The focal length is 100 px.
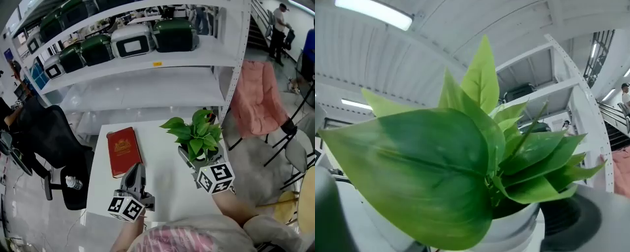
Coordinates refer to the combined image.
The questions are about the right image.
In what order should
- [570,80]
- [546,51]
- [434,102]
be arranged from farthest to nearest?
1. [434,102]
2. [546,51]
3. [570,80]

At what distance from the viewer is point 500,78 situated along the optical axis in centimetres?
104.4

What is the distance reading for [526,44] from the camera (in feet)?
4.566

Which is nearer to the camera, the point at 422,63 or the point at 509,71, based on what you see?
the point at 509,71

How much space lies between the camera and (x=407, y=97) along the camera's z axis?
2824mm

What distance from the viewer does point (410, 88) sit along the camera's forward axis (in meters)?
2.489

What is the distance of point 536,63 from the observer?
80.7cm

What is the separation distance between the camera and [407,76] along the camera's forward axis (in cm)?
208.8

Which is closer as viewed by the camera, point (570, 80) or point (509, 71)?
point (570, 80)

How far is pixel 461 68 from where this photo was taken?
1939mm

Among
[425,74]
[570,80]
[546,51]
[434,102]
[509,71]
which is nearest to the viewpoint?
[570,80]

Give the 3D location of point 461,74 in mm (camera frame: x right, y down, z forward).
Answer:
(-243, -1104, 2008)

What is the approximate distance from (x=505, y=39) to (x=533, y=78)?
1100 mm

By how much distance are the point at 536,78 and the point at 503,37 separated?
111.2cm

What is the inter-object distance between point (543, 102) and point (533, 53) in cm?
46.5

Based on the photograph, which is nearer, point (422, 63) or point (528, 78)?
point (528, 78)

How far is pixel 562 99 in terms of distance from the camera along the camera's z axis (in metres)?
0.683

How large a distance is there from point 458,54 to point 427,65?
736mm

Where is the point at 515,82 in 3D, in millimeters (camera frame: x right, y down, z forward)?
(520, -548, 1094)

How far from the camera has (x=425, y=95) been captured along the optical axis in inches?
114.34

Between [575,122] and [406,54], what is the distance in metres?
2.910

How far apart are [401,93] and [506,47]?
9.823ft

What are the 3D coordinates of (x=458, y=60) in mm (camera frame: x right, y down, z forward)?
(-333, -1372, 1895)
